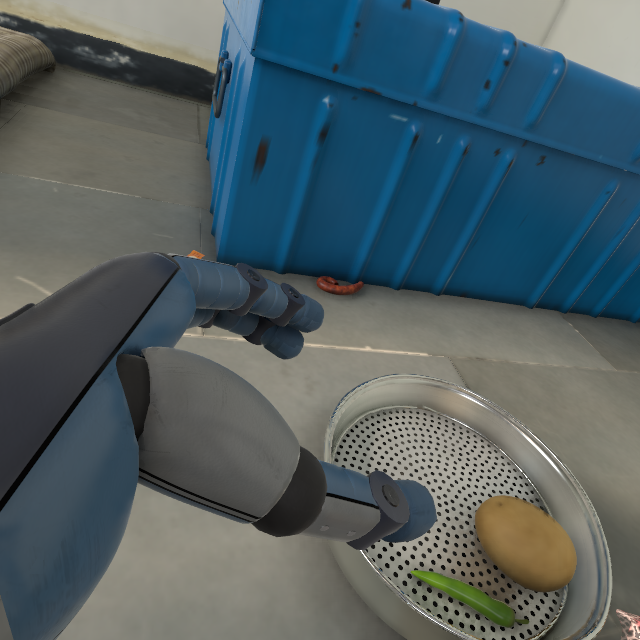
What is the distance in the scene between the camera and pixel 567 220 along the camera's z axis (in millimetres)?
663

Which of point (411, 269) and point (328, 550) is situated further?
point (411, 269)

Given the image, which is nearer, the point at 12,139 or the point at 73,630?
the point at 73,630

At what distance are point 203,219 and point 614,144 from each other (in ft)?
1.889

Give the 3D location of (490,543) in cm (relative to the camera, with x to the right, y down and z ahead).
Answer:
(12.2, 16.0, 32.0)

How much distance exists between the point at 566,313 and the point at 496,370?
30.5 cm

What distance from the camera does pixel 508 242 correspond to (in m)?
0.666

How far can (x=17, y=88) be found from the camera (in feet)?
2.837

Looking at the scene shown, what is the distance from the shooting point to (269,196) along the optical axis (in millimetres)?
540

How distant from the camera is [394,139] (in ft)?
1.737

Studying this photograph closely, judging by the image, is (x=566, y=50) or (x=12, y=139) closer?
(x=12, y=139)

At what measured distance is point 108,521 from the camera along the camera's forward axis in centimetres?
6.4

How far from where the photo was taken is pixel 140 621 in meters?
0.257

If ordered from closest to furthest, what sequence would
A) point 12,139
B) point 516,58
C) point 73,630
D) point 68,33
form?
point 73,630, point 516,58, point 12,139, point 68,33

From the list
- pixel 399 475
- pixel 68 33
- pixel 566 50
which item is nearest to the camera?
pixel 399 475

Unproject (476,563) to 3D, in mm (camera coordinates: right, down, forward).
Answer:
(123, 191, 350)

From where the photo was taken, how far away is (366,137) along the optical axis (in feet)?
1.708

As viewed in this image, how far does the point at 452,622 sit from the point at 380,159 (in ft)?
1.528

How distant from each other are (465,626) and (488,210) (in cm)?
50.1

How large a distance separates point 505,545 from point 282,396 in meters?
0.220

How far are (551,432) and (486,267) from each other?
10.85 inches

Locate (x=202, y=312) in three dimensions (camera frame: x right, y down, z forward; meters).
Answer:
(-0.040, -0.003, 0.153)

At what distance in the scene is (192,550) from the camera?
0.296 metres
